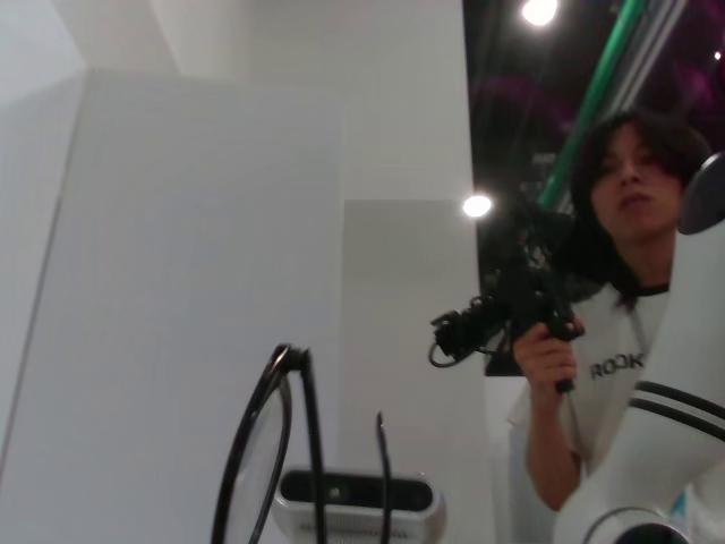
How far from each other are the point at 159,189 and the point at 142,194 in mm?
23

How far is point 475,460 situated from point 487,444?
4.6 centimetres

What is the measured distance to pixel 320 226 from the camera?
94.0 centimetres

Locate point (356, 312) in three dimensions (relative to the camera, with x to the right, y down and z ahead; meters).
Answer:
(0.003, 0.097, 1.822)

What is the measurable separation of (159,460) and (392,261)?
45.19 inches

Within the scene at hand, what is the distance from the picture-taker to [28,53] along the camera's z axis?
33.32 inches

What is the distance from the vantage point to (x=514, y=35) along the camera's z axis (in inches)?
132.08

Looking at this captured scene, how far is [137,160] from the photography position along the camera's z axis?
38.20 inches

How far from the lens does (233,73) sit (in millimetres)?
2059

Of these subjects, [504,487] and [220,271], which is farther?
[504,487]

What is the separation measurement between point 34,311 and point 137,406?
0.611ft

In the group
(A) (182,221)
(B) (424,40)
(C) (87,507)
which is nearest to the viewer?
(C) (87,507)

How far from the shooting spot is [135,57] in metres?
1.283

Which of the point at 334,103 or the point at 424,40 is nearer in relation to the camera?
the point at 334,103

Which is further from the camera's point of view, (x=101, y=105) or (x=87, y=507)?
(x=101, y=105)

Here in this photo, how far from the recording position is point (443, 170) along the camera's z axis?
2005 mm

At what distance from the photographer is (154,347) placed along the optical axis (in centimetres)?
86.6

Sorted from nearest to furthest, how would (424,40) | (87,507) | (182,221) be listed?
(87,507) < (182,221) < (424,40)

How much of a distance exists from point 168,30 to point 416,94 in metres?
0.907

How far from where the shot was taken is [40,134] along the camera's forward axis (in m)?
0.882

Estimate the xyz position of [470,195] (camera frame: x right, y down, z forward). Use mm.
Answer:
(326, -227, 1949)

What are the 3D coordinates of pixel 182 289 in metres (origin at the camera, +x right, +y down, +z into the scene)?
(-0.223, 0.018, 0.898)

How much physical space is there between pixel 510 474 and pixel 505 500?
8.9cm
